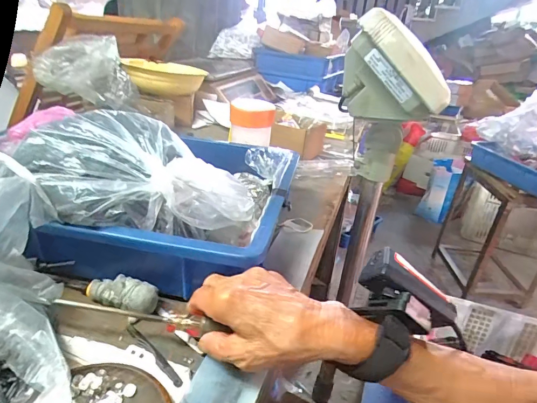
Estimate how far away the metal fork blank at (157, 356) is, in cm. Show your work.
Edge pixels: (129, 322), (178, 387)
Actual size: about 6.8 cm
Size in pixels = sqrt((178 - 129)^2 + (387 - 322)^2) = 81 px
Focal length: about 370 px
Distance = focal length * actual size / size in pixels = 370 * 6.8 / 81 = 31.1 cm
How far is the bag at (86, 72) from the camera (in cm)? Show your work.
Edge pixels: (33, 74), (127, 74)
Actual size: about 18.1 cm
Size in pixels = 127 - 33 = 94 px
Distance = focal length * actual size / size in pixels = 370 * 18.1 / 94 = 71.2 cm
